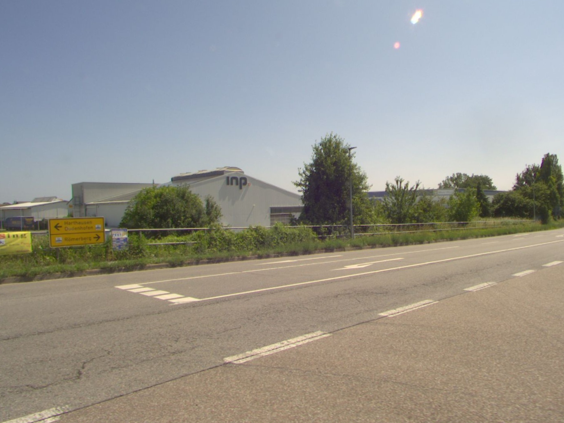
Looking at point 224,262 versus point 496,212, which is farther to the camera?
point 496,212

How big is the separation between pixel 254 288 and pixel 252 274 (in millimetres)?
2737

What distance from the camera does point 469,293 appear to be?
7931 mm

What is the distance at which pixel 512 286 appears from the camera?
8.54 m

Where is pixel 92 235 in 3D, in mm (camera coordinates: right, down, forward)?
(-7170, 872, 15919)

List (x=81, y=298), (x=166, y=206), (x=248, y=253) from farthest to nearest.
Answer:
(x=166, y=206), (x=248, y=253), (x=81, y=298)

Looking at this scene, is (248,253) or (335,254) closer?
(248,253)

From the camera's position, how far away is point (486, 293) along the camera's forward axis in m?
7.90

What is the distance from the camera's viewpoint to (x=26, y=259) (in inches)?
574

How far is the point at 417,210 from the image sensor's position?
3681cm

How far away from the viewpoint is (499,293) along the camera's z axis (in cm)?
792

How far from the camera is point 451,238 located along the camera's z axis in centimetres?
2977

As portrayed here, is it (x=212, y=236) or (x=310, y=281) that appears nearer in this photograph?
(x=310, y=281)

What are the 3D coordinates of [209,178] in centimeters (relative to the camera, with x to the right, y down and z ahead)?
(-1002, -440, 5720)

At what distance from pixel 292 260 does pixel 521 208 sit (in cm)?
6367

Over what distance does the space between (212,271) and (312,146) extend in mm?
16011

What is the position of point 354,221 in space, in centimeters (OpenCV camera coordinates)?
(504, 66, 2737)

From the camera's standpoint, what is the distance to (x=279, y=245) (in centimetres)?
2142

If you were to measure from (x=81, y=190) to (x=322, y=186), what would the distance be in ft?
168

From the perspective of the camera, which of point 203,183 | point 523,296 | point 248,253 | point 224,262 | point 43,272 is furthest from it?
point 203,183

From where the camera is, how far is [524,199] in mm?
65131

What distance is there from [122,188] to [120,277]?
59307 mm

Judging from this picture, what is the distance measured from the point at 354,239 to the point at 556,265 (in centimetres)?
1467
